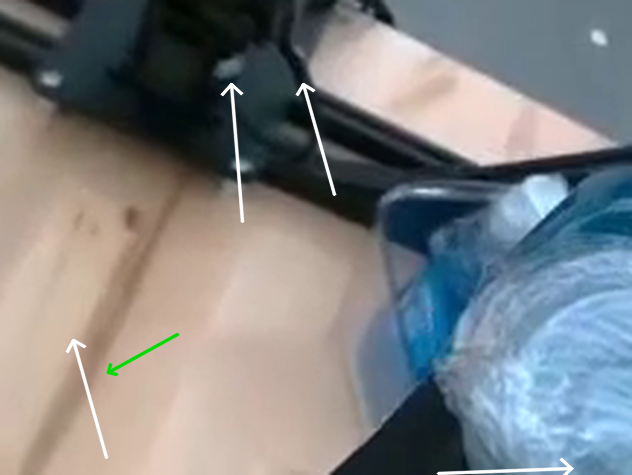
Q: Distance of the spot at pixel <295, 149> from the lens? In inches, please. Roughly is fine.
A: 22 in.
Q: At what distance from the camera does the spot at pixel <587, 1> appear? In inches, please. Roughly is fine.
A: 97 in.
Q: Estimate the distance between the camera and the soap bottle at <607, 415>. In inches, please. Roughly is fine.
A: 3 in.
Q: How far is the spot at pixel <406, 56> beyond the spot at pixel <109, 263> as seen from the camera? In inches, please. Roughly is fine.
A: 7 in.
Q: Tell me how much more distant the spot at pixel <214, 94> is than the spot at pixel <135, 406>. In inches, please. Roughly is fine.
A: 3 in.
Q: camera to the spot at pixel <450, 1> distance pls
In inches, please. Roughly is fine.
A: 89 in.
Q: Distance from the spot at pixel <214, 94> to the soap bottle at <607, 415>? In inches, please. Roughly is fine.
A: 20 in.
